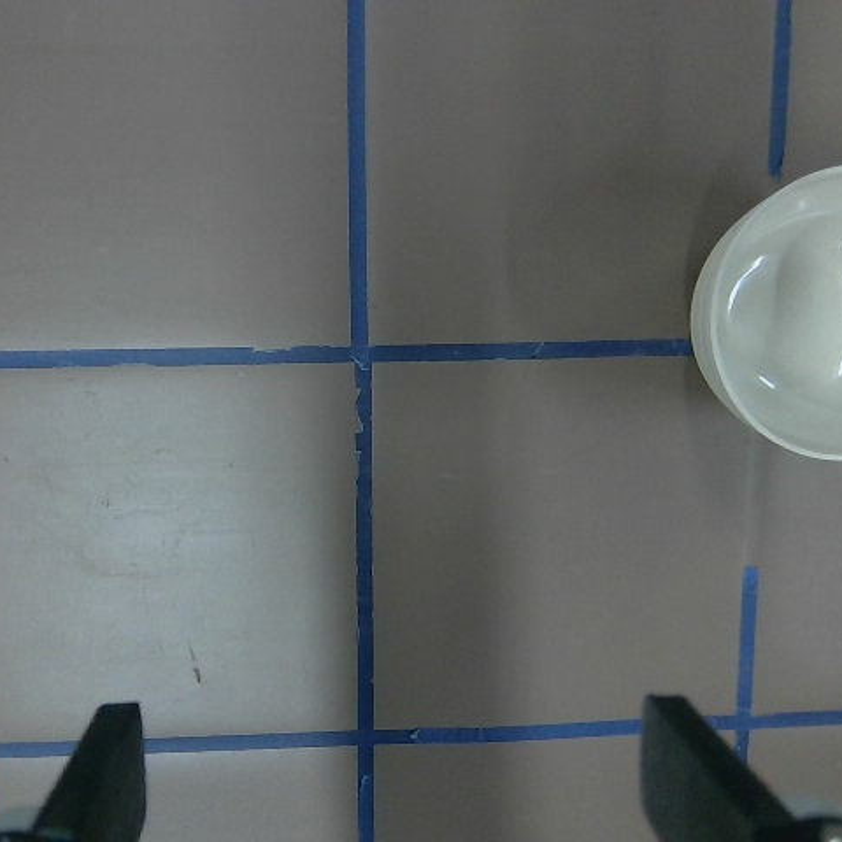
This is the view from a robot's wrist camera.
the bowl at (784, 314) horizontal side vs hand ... Right.
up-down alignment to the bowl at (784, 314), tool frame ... 0.085 m up.
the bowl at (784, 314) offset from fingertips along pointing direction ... 0.329 m.
